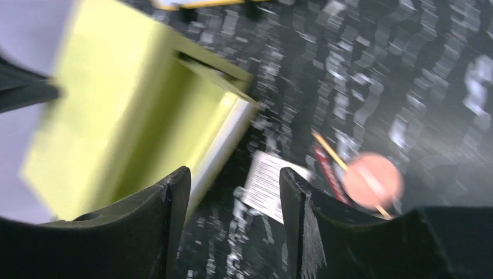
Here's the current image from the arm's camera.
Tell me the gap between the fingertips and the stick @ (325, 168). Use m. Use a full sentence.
The distance separating the stick @ (325, 168) from the fingertips is 0.202 m.
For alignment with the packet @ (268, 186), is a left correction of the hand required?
No.
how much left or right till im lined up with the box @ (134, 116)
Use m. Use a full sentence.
For the fingers to line up with the box @ (134, 116), the hand should shift 0.119 m to the left.
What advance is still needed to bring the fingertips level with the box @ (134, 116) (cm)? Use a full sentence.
Along the tool axis, the box @ (134, 116) sits beyond the tool tip by 12.5 cm.
